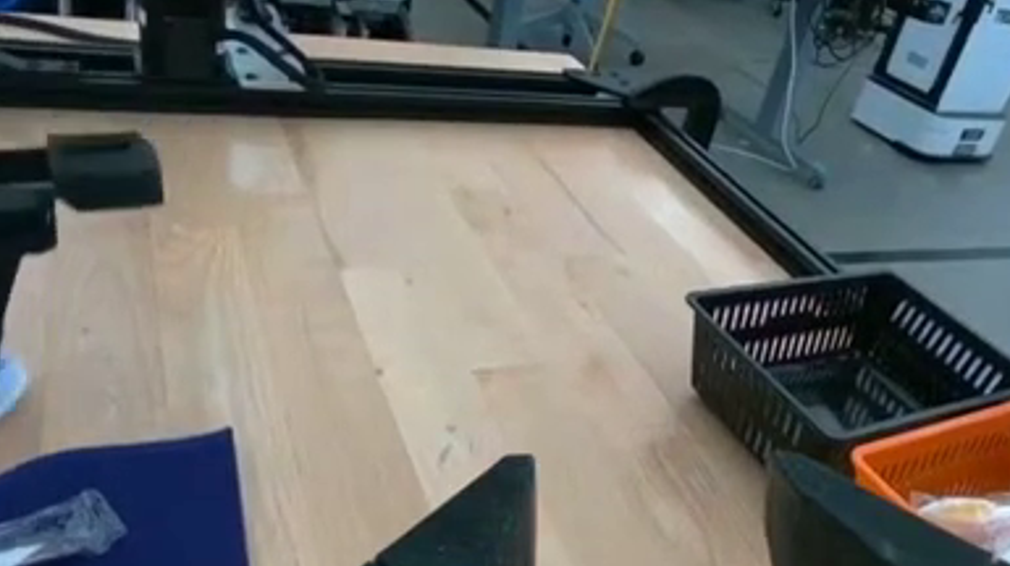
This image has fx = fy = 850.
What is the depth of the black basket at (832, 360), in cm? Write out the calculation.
Real size ≈ 16.3 cm
Edge pixels: (696, 388), (996, 350)
Size in pixels = √((996 − 696)² + (388 − 350)²) = 302 px
Depth = focal length × real size ÷ size in pixels = 850 × 16.3 ÷ 302 = 45.9 cm
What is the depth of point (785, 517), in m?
0.097
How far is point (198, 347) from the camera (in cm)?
39.6
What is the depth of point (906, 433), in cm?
36.0
